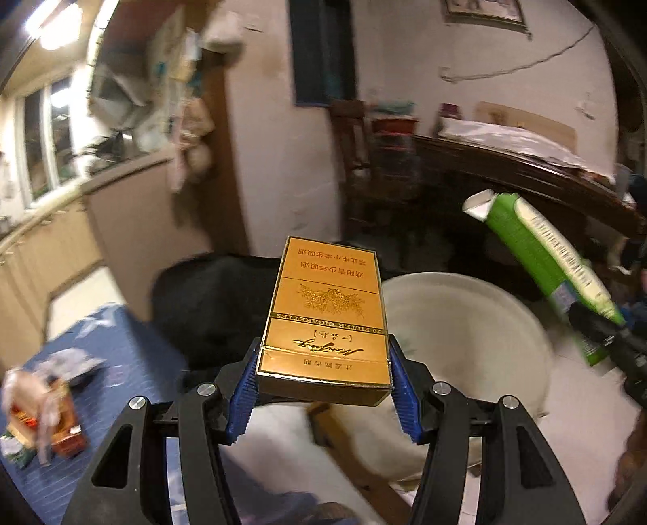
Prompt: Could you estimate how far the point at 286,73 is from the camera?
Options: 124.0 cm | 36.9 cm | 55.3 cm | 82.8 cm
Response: 82.8 cm

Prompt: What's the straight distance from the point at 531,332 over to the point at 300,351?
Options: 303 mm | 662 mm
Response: 303 mm

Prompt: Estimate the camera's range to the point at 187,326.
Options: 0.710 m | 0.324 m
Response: 0.710 m

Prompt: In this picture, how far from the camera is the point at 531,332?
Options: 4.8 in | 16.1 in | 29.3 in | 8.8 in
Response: 8.8 in

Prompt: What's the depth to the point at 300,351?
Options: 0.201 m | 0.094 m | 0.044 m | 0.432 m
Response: 0.094 m

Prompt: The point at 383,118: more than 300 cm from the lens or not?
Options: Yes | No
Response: No

